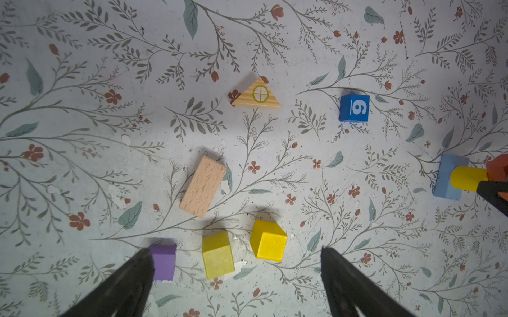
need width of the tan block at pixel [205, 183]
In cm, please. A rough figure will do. 3 centimeters
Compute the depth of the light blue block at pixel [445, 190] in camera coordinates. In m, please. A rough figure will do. 0.26 meters
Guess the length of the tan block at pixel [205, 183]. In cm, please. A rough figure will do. 6 centimeters
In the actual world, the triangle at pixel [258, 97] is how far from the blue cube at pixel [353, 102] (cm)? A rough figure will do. 12 centimeters
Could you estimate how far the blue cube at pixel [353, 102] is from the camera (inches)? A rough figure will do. 9 inches
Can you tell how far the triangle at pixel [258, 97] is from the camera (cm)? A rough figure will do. 20 centimeters
